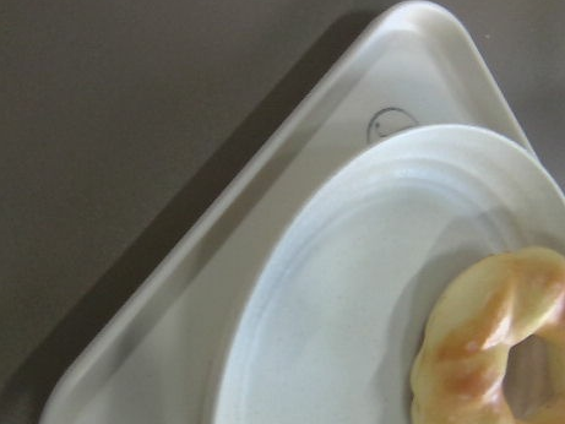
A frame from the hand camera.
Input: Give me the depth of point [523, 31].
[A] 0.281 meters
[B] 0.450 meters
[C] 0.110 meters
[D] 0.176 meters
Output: A
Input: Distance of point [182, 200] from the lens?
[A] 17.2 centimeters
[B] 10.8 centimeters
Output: A
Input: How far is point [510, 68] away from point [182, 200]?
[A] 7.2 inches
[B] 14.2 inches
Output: A
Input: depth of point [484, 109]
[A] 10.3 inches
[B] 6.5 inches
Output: A
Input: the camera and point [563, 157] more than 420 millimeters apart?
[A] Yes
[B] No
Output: B
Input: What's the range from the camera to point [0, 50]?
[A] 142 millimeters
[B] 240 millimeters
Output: A
